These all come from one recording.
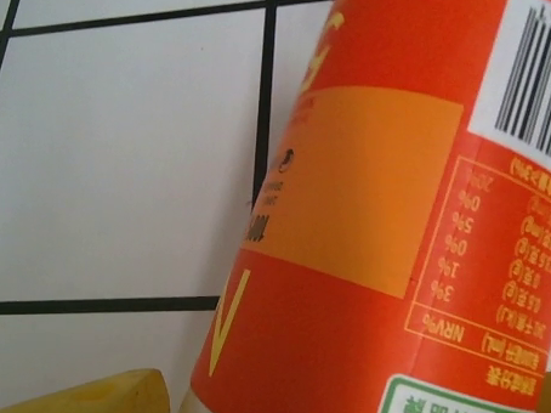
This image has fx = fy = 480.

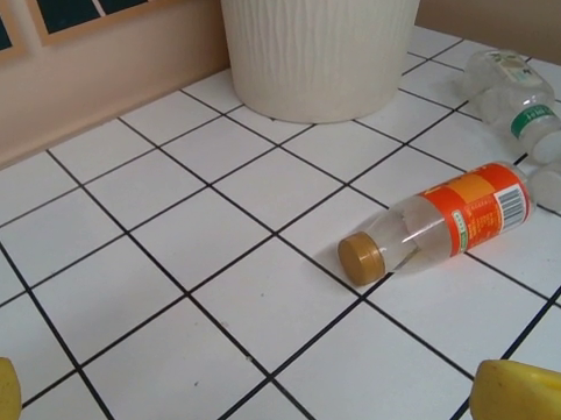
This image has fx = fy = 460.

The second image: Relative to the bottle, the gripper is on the left.
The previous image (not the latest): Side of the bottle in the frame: right.
